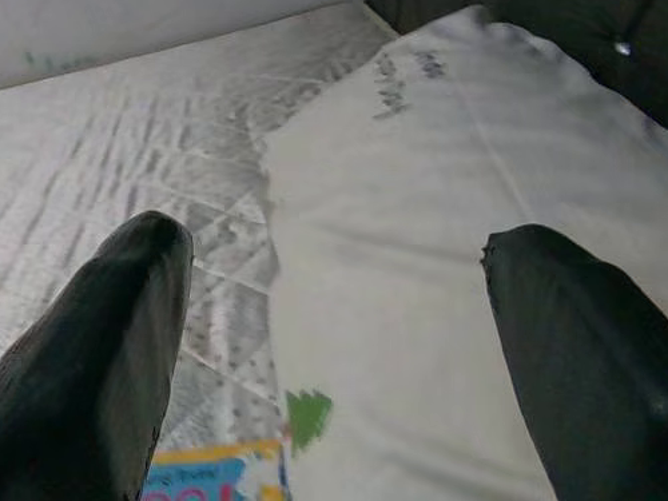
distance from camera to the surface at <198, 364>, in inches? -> Close to 19.5 in.
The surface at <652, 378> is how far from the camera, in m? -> The surface at <652, 378> sits about 0.065 m away.
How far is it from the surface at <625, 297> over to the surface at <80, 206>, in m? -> Approximately 0.795 m.
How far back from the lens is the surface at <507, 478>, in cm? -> The surface at <507, 478> sits about 24.0 cm away.
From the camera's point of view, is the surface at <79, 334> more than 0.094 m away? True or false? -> False
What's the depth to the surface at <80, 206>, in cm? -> It's roughly 75.8 cm from the lens.
